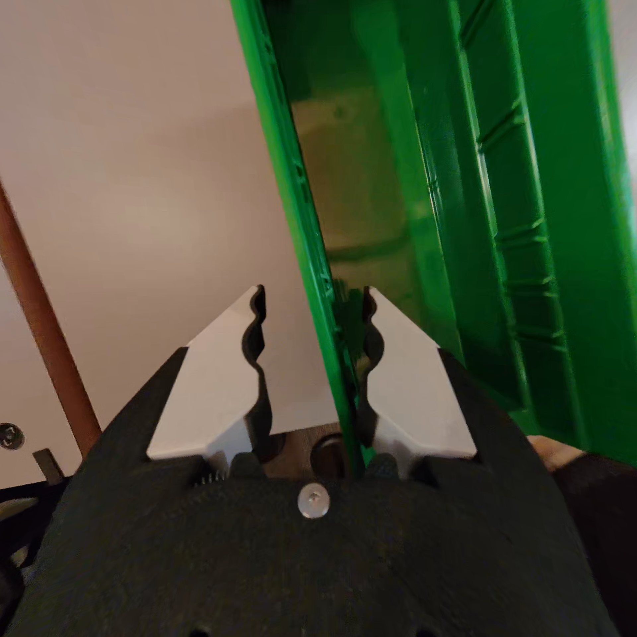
How far is the surface at [500, 491] away from the thin green bin wall at [296, 193]?
A. 21.1 cm
B. 12.0 cm
Answer:
B
What's the distance from my viewpoint to the thin green bin wall at [296, 193]?
A. 4.0 cm
B. 6.9 cm
C. 11.7 cm
Answer:
C
For this image, determine the depth of the surface at [398, 405].
A. 1.9 cm
B. 3.7 cm
C. 7.3 cm
Answer:
C
Is distance camera to the surface at [233, 130] smaller than 50 cm?
A. Yes
B. No
Answer:
A
